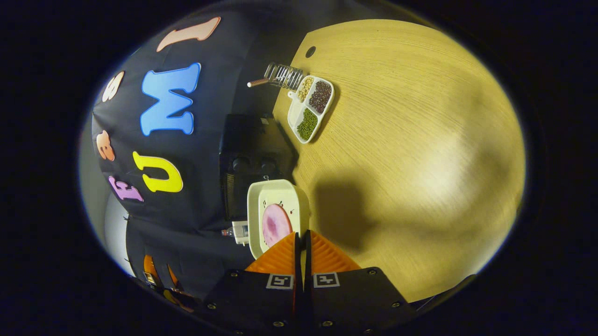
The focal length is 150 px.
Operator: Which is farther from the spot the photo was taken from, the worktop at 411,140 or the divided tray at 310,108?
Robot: the divided tray
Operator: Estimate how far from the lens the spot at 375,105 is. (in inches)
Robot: around 6.7 in
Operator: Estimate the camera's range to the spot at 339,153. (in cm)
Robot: around 24.4 cm
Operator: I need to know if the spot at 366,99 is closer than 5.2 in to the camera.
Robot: nope
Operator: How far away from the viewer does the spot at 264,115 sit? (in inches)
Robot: around 19.9 in
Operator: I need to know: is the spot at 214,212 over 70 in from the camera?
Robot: nope
